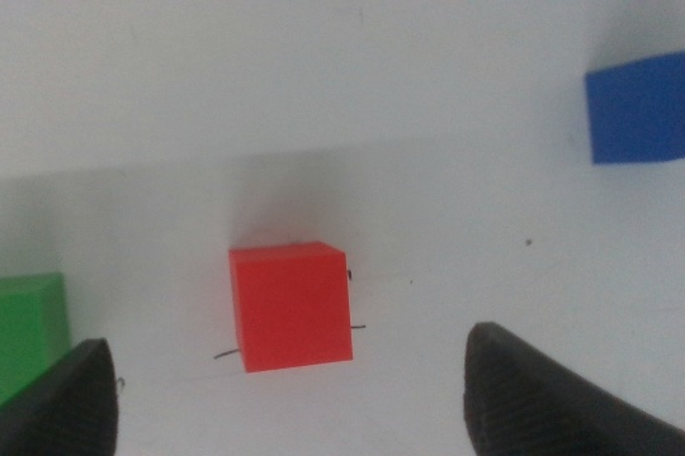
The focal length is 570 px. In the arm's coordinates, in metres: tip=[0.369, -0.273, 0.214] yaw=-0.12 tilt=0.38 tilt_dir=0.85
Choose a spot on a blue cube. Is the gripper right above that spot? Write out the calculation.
Blue cube: at (634, 107)
Going straight down, the gripper lands at: (213, 274)
Offset right in the image ≈ 0.217 m
Offset up in the image ≈ 0.078 m
Image right, in the arm's axes = (cos(yaw), sin(yaw)) = (cos(-0.12), sin(-0.12)) = (0.993, -0.120)
Image up, in the arm's axes = (-sin(yaw), cos(yaw)) = (0.120, 0.993)
Move = offset right × image right + offset up × image up = 0.217 × (0.993, -0.120) + 0.078 × (0.120, 0.993) = (0.225, 0.051) m
New position = tip + move = (0.369, -0.273) + (0.225, 0.051) = (0.594, -0.222) m
Length of the move = √(0.225² + 0.051²) = 0.231 m
Lined up (within 0.02 m)? 0.231 ≥ 0.02, so no
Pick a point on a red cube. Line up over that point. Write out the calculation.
Red cube: at (291, 304)
Going straight down, the gripper lands at: (213, 274)
Offset right in the image ≈ 0.026 m
Offset up in the image ≈ -0.007 m
Image right, in the arm's axes = (cos(yaw), sin(yaw)) = (cos(-0.12), sin(-0.12)) = (0.993, -0.120)
Image up, in the arm's axes = (-sin(yaw), cos(yaw)) = (0.120, 0.993)
Move = offset right × image right + offset up × image up = 0.026 × (0.993, -0.120) + (-0.007) × (0.120, 0.993) = (0.025, -0.010) m
New position = tip + move = (0.369, -0.273) + (0.025, -0.010) = (0.394, -0.283) m
Length of the move = √(0.025² + (-0.010)²) = 0.027 m
Lined up to begin with (within 0.02 m)? 0.027 ≥ 0.02, so no
